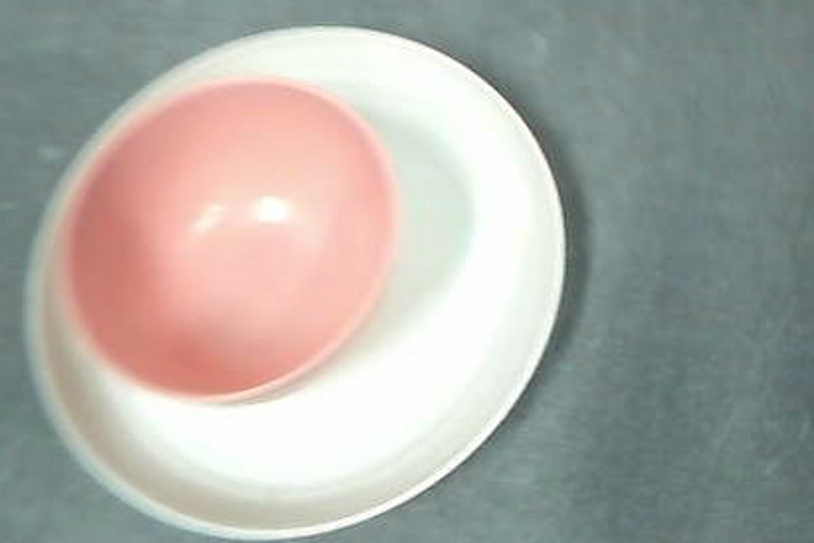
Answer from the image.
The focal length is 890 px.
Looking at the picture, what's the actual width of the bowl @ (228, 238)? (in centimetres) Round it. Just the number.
12
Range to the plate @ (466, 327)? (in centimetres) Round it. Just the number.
34
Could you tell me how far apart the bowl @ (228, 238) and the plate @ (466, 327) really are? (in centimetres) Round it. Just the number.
11
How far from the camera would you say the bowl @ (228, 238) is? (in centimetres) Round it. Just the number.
37
